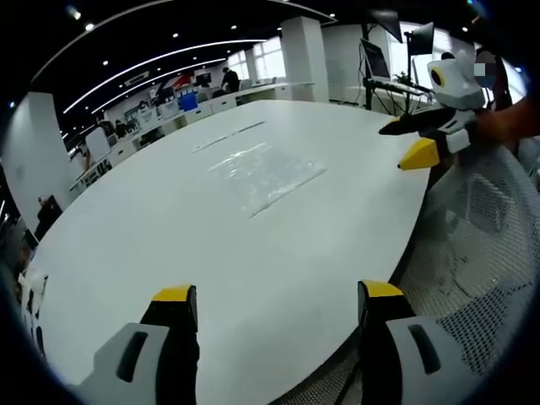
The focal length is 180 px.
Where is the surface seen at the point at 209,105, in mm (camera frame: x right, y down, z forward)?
(-878, -1328, 2048)

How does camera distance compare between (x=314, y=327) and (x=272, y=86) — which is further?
(x=272, y=86)

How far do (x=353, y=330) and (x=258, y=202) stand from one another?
0.22 m

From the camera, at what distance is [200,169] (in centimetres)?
40.7

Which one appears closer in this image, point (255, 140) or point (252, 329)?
point (252, 329)

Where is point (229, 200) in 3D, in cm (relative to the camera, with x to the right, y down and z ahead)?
(-7.4, -0.4, 29.2)

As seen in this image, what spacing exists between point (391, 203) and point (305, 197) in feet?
0.45

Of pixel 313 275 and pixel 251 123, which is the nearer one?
pixel 313 275

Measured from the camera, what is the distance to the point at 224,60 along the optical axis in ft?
16.95

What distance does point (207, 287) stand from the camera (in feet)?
0.58

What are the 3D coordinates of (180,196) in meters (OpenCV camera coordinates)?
(-0.193, -0.014, 0.329)

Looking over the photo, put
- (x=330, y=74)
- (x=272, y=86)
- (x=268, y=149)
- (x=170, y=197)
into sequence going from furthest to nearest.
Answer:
(x=330, y=74)
(x=272, y=86)
(x=268, y=149)
(x=170, y=197)

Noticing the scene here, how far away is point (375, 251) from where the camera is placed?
0.18 m

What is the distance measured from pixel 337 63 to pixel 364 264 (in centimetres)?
487.3

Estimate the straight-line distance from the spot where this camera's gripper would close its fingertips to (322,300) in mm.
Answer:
70

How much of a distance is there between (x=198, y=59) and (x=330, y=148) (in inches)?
282.23

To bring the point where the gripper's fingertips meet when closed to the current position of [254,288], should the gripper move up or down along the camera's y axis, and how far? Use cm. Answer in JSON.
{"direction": "down", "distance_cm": 3.9}

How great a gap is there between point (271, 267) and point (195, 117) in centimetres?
238.8

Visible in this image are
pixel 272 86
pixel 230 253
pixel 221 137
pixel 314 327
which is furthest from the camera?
pixel 272 86

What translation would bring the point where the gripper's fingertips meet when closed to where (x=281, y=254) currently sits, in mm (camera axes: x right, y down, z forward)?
(11, 8, 75)

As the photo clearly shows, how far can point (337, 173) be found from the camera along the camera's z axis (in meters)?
0.31

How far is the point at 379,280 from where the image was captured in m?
0.15

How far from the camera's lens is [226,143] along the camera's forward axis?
1.688 ft

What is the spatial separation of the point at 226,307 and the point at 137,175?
0.60m

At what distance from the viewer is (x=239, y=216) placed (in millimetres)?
259

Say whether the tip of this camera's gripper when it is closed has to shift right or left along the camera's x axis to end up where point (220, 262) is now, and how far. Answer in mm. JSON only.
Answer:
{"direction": "left", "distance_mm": 62}

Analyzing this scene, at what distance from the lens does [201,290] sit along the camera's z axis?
17.3 cm
